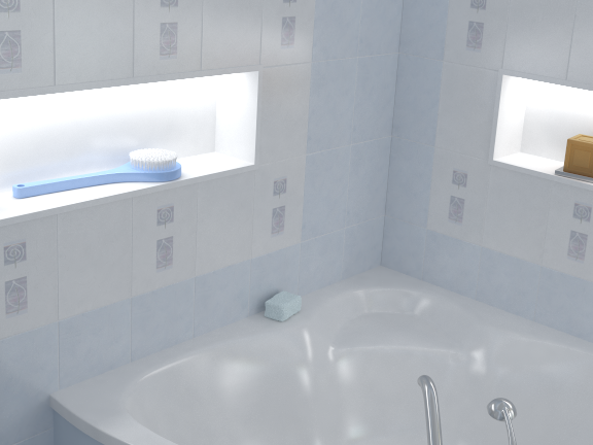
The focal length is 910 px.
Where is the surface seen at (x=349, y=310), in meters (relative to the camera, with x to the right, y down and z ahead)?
(0.20, 0.33, 3.50)

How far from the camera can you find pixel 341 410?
324 centimetres

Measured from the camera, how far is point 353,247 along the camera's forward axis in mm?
3619

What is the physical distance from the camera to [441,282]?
359cm

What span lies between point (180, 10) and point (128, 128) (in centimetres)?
43

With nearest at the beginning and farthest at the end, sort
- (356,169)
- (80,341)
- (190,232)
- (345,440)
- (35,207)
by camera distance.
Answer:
1. (35,207)
2. (80,341)
3. (190,232)
4. (345,440)
5. (356,169)

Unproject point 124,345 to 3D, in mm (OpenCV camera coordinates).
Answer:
(-527, 375, 2866)

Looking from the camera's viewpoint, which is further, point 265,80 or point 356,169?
point 356,169

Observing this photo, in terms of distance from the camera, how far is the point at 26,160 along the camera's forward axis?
2657 mm

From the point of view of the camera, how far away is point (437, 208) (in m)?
3.53

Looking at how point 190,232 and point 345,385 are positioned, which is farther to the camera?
point 345,385

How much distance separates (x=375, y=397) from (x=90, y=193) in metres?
1.28

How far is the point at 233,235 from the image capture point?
309cm

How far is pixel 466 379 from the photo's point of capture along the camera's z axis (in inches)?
128

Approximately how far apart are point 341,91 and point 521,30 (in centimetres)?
68

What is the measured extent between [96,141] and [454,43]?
1.36 metres

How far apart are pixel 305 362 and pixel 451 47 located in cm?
126

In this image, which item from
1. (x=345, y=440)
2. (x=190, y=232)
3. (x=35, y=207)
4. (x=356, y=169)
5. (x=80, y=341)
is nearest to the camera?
(x=35, y=207)

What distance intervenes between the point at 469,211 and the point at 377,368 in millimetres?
685

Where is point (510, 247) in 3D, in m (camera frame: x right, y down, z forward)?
(0.79, 0.09, 3.34)

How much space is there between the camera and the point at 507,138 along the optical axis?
3.34m

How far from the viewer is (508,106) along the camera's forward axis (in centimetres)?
329

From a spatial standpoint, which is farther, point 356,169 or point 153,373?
point 356,169
